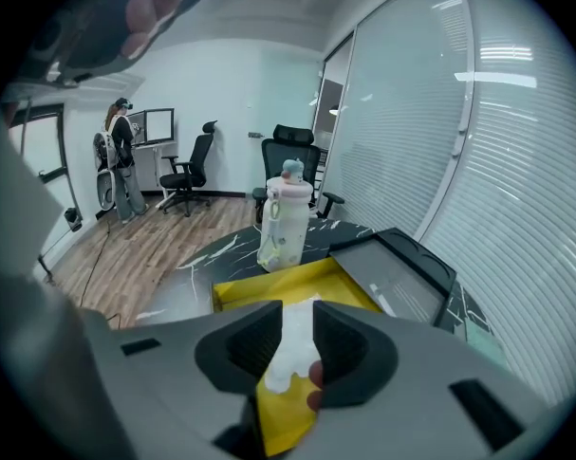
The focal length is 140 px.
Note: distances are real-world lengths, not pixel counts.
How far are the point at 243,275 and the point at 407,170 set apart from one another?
30.11 inches

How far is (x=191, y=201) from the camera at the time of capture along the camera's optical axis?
2.065 m

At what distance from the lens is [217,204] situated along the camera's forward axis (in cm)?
209.4

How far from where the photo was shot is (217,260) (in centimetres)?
27.3

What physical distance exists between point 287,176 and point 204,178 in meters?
2.050

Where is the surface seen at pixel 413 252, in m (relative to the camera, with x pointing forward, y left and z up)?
(0.253, -0.279, -0.052)

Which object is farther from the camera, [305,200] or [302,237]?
[302,237]

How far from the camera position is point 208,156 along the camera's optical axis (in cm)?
195.8

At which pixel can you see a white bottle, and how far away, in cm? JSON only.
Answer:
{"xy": [285, 225], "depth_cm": 20.2}

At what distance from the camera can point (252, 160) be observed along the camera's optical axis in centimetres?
207.2

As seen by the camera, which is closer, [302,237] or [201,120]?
[302,237]

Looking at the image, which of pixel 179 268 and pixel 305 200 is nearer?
pixel 305 200

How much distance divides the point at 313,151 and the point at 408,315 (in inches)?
52.86

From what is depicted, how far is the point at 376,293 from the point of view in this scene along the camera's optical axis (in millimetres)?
179

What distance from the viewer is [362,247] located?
269 millimetres

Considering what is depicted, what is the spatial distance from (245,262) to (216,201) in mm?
2248

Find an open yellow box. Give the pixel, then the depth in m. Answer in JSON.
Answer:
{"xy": [263, 290], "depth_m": 0.214}

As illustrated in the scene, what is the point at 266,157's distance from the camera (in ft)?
3.748

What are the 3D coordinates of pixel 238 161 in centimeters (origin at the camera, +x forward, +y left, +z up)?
(205.7, 77.8, 106.6)
